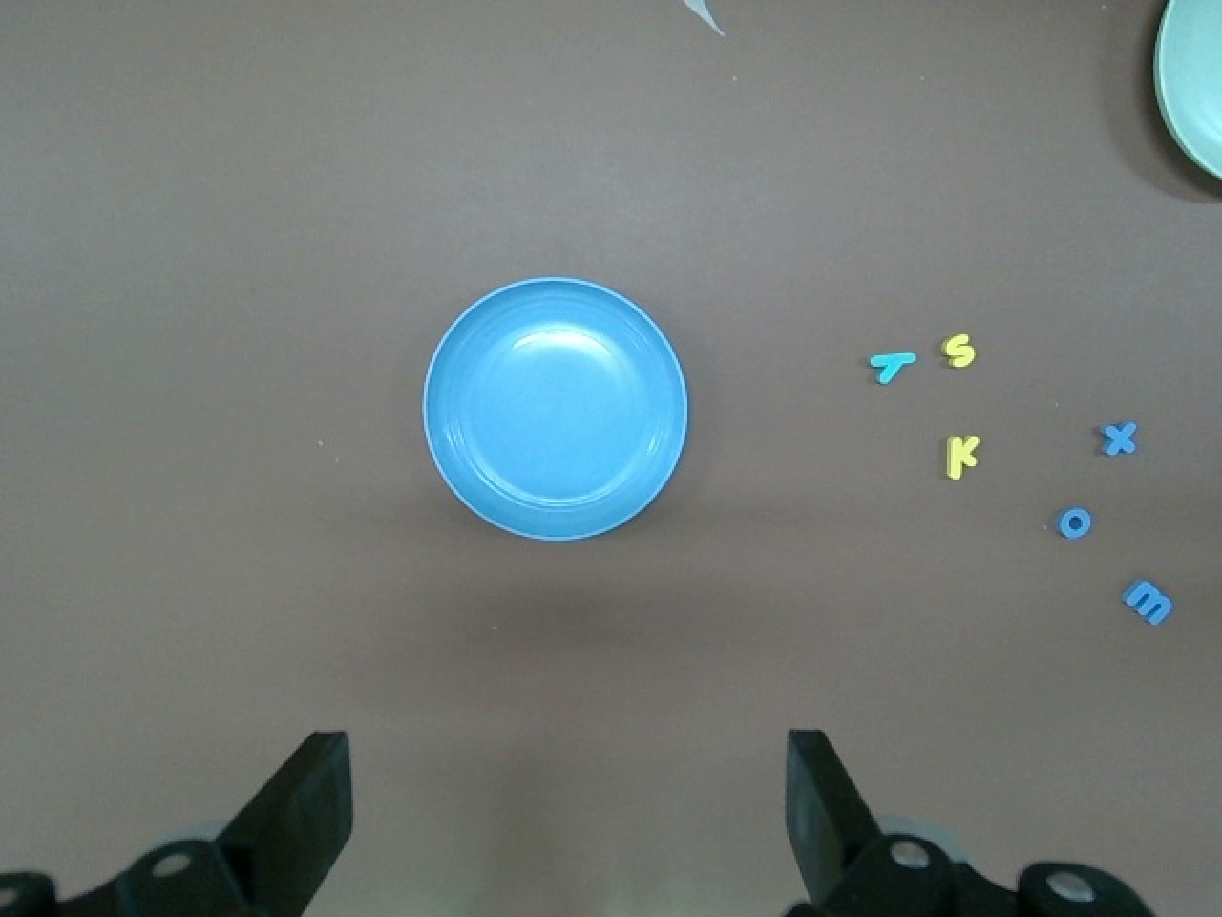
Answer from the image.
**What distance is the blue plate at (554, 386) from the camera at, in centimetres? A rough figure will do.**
57 centimetres.

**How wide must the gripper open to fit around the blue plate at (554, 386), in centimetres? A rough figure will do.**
About 20 centimetres, judging by the image.

